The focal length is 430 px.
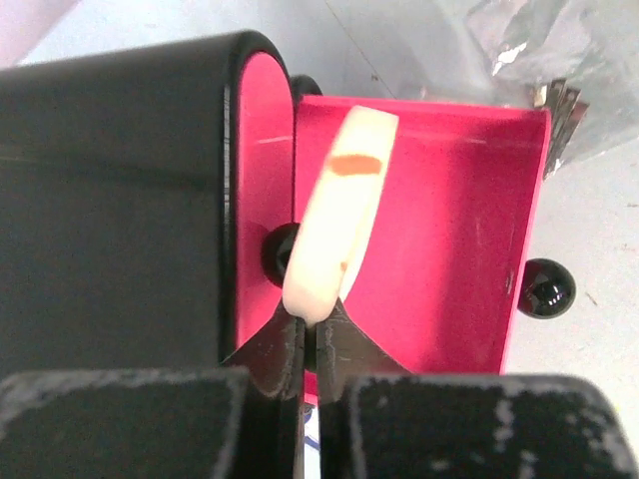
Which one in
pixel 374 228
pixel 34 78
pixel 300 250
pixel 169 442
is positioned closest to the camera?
pixel 169 442

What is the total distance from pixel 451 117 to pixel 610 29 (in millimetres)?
152

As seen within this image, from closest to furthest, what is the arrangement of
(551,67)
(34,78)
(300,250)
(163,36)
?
1. (300,250)
2. (34,78)
3. (551,67)
4. (163,36)

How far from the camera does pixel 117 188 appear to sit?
183 mm

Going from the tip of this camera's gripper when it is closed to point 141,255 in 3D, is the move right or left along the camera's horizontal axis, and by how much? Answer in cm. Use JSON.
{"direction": "left", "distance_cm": 7.3}

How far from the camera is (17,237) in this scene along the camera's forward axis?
203mm

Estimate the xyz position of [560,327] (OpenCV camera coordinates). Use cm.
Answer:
(16.5, 6.1, 29.2)

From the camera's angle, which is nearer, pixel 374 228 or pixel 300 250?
pixel 300 250

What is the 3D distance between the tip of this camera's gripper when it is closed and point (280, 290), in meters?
0.06

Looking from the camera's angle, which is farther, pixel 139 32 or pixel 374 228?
pixel 139 32

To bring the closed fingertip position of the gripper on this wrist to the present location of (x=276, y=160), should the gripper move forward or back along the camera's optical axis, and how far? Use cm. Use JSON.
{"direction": "forward", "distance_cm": 5.0}

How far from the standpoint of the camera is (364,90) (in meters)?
0.33

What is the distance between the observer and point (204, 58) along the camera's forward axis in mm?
173

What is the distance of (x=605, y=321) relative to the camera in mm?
283

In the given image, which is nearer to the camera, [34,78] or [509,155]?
[34,78]

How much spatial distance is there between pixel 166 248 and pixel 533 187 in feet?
0.55

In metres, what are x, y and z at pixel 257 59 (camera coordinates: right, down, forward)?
(-0.027, -0.076, 0.182)

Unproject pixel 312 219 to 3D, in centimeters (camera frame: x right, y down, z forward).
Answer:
(-0.2, -0.5, 10.3)

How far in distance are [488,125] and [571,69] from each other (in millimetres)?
118

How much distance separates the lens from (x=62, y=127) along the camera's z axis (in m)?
0.19

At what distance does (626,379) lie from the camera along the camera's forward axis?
28.0cm

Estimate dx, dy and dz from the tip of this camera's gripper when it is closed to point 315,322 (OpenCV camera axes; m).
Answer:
(0.001, 0.002, -0.044)

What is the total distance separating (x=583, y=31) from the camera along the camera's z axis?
11.08 inches

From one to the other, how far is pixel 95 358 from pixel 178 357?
45 millimetres

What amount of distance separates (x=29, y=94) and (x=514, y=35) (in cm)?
29.6

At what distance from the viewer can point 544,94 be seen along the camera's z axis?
0.29 metres

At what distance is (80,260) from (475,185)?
0.20 meters
